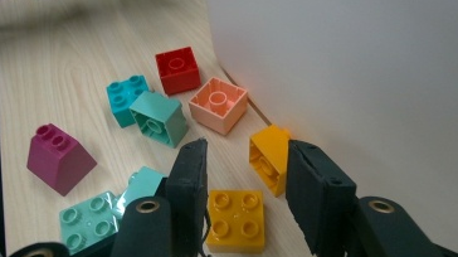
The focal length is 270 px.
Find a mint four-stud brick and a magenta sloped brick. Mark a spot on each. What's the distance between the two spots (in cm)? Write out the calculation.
Mint four-stud brick: at (88, 222), depth ~ 15.5 cm
Magenta sloped brick: at (58, 158), depth ~ 17.1 cm
Offset in the image plane ~ 4.5 cm
Depth offset = 17.1 - 15.5 = 1.6 cm
Total distance = sqrt(offset in the image plane**2 + depth offset**2) = sqrt(4.5**2 + 1.6**2) = 4.8 cm
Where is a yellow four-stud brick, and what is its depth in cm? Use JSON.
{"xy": [234, 219], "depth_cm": 15.0}
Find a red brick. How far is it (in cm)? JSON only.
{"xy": [178, 68], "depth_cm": 22.3}
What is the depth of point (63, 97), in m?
0.243
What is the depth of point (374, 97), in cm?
10.0
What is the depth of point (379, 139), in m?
0.108
